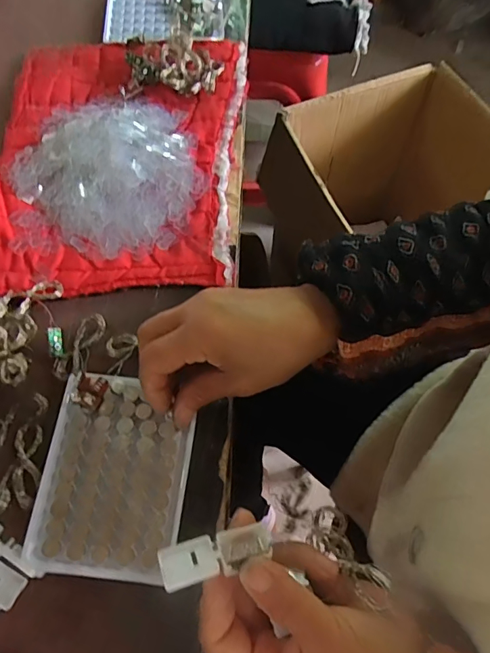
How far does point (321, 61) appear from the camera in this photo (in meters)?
0.957

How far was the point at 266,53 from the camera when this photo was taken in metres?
0.899

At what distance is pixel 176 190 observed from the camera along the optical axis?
0.414 m

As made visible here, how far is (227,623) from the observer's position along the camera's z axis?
0.703 feet

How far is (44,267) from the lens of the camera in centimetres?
37.6

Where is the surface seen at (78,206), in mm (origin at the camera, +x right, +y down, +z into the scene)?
(-145, -103, 399)

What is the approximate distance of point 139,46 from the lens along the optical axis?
0.484 m

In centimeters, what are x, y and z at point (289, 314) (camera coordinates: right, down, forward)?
(2.7, -0.7, 27.6)

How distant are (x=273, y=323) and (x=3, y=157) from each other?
329 millimetres

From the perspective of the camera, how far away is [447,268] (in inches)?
11.75

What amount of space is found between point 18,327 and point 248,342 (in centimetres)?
18.1

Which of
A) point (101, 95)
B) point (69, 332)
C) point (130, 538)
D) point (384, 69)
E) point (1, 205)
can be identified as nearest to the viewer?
point (130, 538)

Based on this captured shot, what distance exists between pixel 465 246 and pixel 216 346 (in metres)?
0.185

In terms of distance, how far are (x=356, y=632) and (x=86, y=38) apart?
60.5 centimetres

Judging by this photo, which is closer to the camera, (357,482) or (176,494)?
(176,494)

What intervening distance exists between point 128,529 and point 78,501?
39mm

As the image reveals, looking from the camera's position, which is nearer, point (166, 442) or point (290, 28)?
point (166, 442)

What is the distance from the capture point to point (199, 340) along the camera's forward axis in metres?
0.265

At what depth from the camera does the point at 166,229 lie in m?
0.398

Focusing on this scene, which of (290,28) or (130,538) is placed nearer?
(130,538)

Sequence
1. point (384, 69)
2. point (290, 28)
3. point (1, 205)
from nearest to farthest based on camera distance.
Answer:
point (1, 205)
point (290, 28)
point (384, 69)

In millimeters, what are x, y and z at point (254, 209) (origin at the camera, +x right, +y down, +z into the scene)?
(26, -320, 1279)

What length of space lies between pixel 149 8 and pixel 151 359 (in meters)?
0.468
